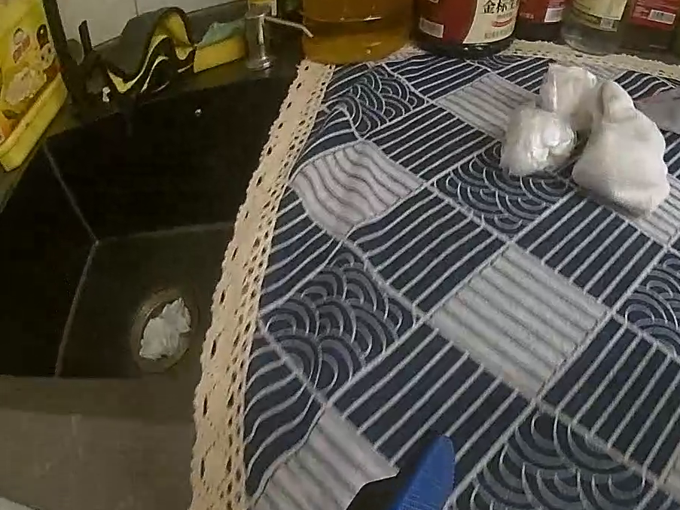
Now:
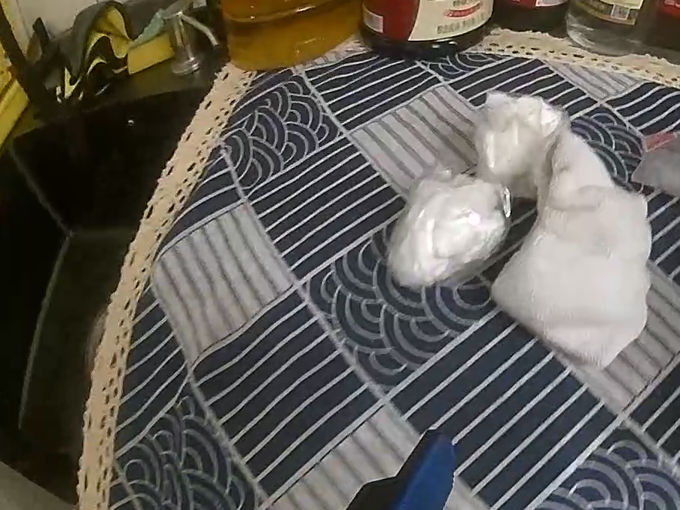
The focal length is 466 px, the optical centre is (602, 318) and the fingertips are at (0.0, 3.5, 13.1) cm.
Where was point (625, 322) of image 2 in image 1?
[659, 189]
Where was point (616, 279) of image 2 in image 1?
[652, 161]
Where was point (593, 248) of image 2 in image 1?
[638, 141]
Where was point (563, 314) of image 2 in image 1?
[625, 181]
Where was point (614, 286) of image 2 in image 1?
[652, 166]
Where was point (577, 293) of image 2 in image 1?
[632, 167]
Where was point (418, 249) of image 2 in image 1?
[530, 143]
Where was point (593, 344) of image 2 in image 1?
[643, 201]
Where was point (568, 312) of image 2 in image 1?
[627, 179]
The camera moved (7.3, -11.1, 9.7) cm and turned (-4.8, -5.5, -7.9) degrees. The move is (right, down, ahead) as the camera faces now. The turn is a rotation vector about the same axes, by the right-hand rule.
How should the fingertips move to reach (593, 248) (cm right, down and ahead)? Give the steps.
Match in image 1: (638, 141)
Lens distortion: too large to triangulate
Depth ≈ 18.8 cm
Right of the camera = (x − centre x) × depth ÷ focal length = (593 − 602) × 18.8 ÷ 466 = -0.4 cm
Down from the camera = (y − centre y) × depth ÷ focal length = (248 − 318) × 18.8 ÷ 466 = -2.8 cm
Offset = (right, down, depth) − fingertips = (-0.4, -2.8, 18.8) − (0.0, 3.5, 13.1) = (-0.4, -6.3, 5.7) cm
Between the fingers? no
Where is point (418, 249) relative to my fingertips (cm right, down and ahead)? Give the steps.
Match in image 1: (530, 143)
Lens distortion: small
Without the rotation = (530, 143) rotated by (4.8, 5.5, 7.9) degrees = (601, 93)
Shift in x = 601 − 418 = 183 px
Pixels from centre = 601 − 602 = -1 px
Depth = (focal length × move right − pixels from centre × move ahead) ÷ shift = (466 × 7.3 − (-1) × 9.7) ÷ 183 = (3401.8 − (-9.7)) ÷ 183 = 3411.5 ÷ 183 = 18.6 cm
Right of the camera ≈ -7.8 cm
Down from the camera ≈ -2.9 cm
Offset = (right, down, depth) − fingertips = (-7.8, -2.9, 18.6) − (0.0, 3.5, 13.1) = (-7.8, -6.4, 5.5) cm
Between the fingers? no
